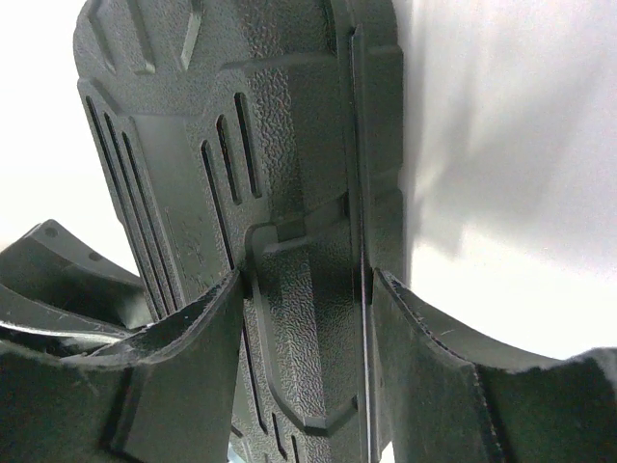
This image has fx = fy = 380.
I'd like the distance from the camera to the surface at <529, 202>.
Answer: approx. 11 cm
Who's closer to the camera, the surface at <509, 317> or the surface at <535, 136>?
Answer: the surface at <535, 136>
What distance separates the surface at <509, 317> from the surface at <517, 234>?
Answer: approx. 3 cm
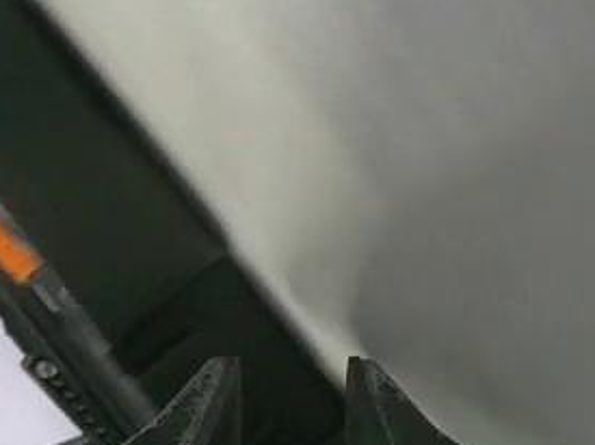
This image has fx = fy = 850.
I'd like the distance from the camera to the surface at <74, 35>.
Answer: approx. 17 cm
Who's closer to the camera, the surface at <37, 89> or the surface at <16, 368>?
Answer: the surface at <37, 89>
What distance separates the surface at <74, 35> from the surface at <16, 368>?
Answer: approx. 79 cm
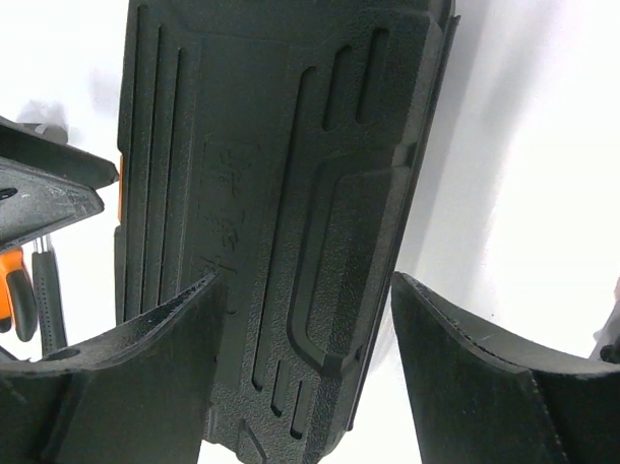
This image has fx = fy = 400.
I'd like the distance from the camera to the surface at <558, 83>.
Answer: approx. 16 cm
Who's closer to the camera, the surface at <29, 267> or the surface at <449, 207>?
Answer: the surface at <449, 207>
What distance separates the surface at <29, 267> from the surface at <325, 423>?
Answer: approx. 34 cm
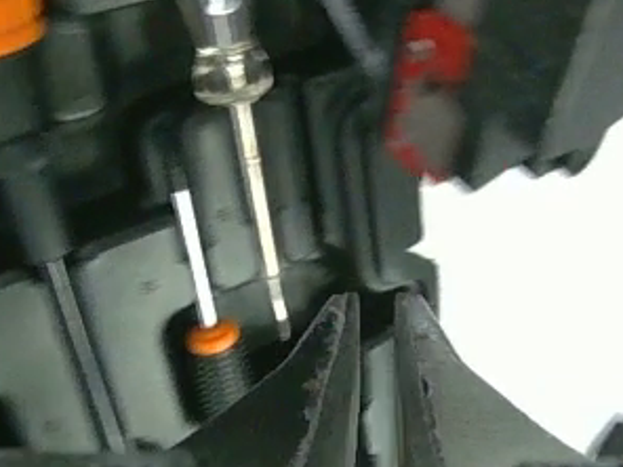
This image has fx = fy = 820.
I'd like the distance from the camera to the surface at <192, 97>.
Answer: approx. 17 cm
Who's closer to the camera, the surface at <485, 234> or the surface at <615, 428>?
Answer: the surface at <485, 234>
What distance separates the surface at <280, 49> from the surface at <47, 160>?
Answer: approx. 6 cm
